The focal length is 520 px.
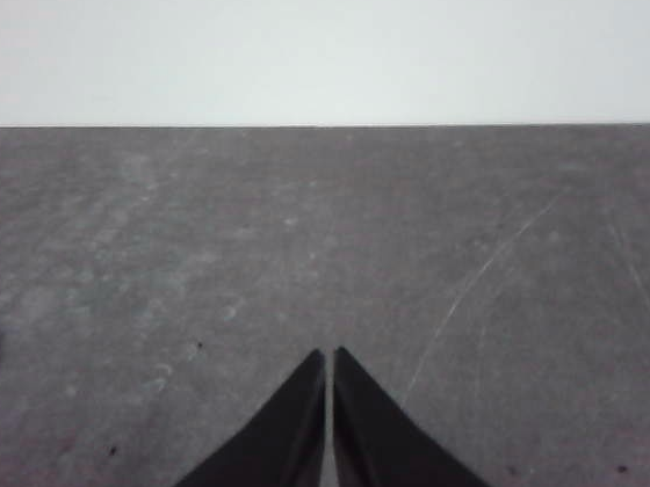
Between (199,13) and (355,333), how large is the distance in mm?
484

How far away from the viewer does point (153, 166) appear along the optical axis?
59.4cm

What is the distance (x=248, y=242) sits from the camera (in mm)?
447

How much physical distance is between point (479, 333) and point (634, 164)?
1.229ft

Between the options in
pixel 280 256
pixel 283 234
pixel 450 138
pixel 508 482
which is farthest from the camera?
pixel 450 138

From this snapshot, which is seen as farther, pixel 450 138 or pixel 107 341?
pixel 450 138

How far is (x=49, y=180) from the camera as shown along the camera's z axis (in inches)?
22.21

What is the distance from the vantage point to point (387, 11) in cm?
63.5

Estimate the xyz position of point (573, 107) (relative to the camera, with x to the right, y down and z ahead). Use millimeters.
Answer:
(327, -179, 689)

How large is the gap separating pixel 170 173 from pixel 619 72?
1.866 ft

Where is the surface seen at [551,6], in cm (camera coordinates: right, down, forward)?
(27.2, -28.5, 62.8)

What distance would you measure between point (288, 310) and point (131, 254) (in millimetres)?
153

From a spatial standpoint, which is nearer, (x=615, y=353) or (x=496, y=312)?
(x=615, y=353)

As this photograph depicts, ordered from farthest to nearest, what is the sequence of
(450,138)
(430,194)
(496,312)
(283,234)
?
(450,138), (430,194), (283,234), (496,312)

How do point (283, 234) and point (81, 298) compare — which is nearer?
point (81, 298)

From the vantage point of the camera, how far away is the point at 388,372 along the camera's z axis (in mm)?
312

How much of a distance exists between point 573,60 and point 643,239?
1.041 ft

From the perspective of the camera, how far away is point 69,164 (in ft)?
1.980

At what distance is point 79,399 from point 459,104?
1.878ft

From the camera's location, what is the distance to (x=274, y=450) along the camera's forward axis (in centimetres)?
7.9

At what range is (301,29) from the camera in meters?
0.648

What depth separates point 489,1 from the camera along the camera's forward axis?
24.71 inches

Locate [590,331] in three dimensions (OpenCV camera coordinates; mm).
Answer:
(173, 57, 342)
